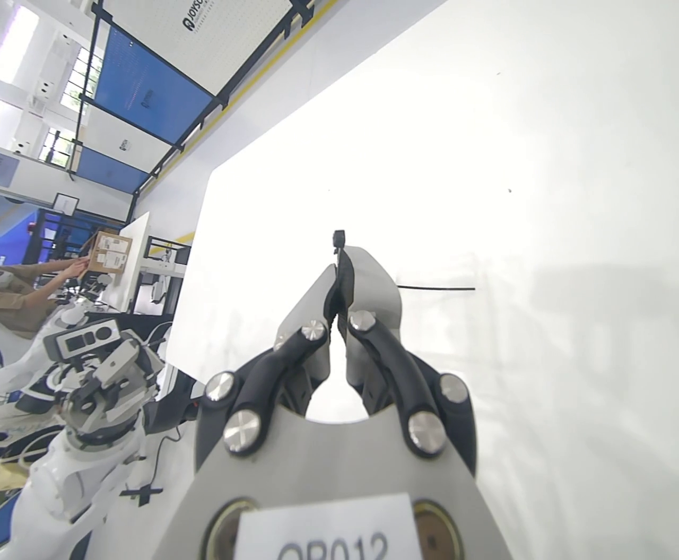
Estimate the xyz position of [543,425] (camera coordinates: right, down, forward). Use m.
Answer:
(0.139, 0.119, 0.173)

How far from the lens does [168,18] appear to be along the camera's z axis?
1.914 meters

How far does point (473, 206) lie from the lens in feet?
0.779

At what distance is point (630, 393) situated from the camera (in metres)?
0.151

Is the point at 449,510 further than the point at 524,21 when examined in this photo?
No

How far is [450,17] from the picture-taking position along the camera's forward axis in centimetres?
31.6

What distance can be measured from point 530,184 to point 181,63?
3.285 metres

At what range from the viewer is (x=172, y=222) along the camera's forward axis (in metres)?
2.969

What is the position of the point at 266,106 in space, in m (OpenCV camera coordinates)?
(-0.785, -1.398, 2.108)

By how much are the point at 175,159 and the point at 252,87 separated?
5.982 ft

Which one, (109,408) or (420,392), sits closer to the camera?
(420,392)

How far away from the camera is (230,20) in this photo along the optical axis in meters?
1.966

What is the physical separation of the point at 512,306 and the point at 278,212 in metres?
0.416

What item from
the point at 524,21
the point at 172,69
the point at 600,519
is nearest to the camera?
the point at 600,519

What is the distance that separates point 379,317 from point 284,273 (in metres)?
0.349

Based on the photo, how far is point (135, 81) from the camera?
241.3 cm

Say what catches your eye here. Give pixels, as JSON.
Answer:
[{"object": "loose black zip tie", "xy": [436, 288]}]

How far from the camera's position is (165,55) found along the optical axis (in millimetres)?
2166
